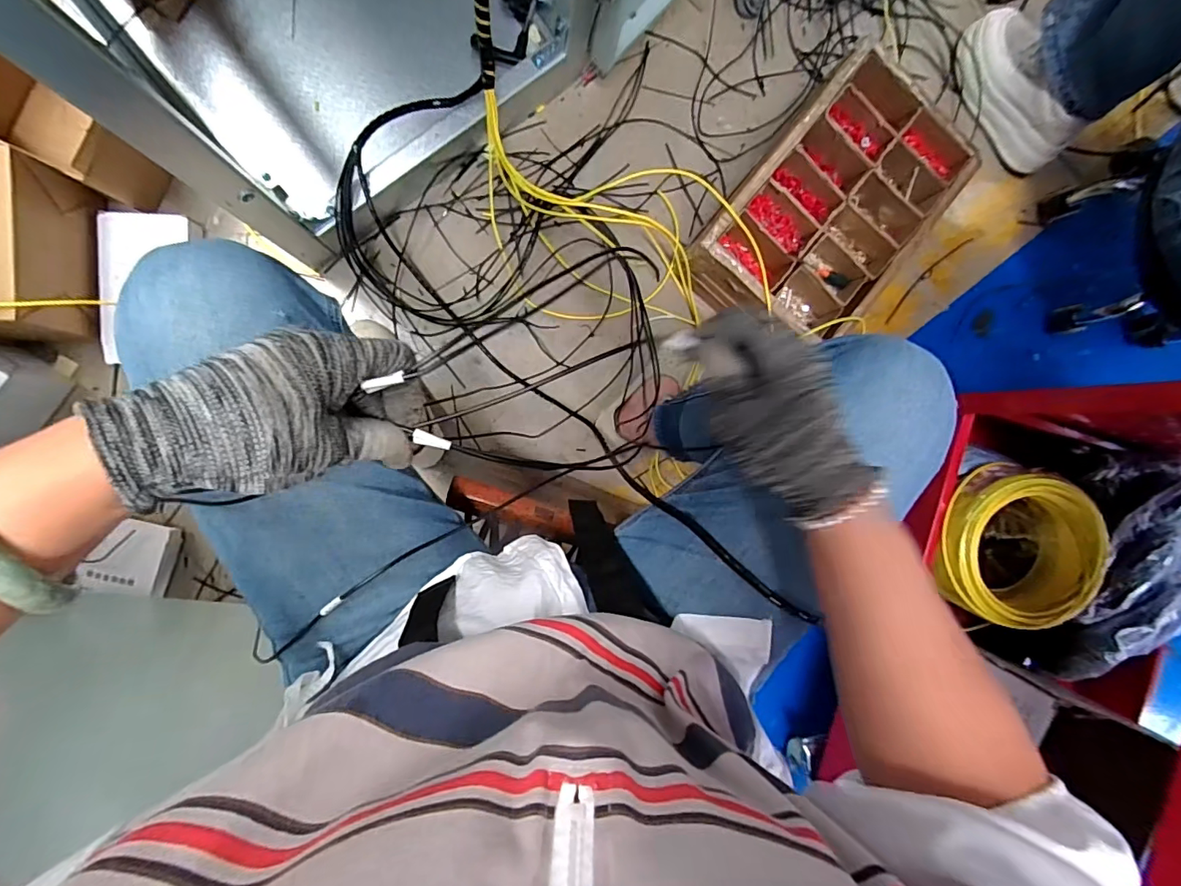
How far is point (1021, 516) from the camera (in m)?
0.619
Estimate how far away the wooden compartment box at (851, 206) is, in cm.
74.2
